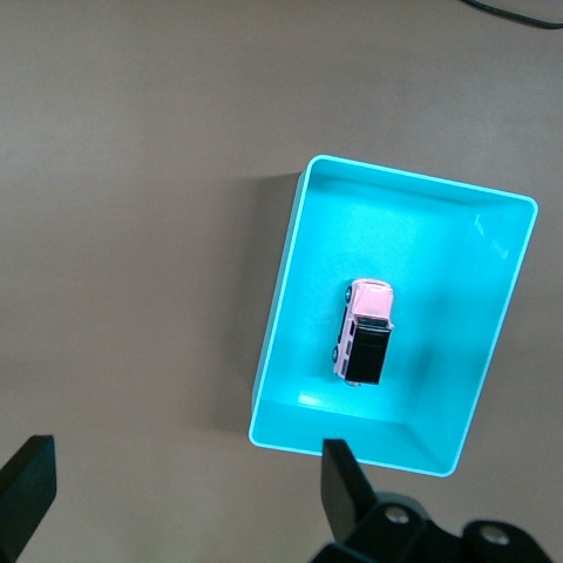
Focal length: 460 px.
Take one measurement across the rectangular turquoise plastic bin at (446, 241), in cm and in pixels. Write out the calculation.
True span ≈ 24.2 cm
Edges: (275, 295), (495, 343)
Span in pixels = √((495 − 275)² + (343 − 295)²) = 225 px
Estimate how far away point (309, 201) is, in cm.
55.0
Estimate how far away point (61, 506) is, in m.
0.630
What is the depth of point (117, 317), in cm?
57.9
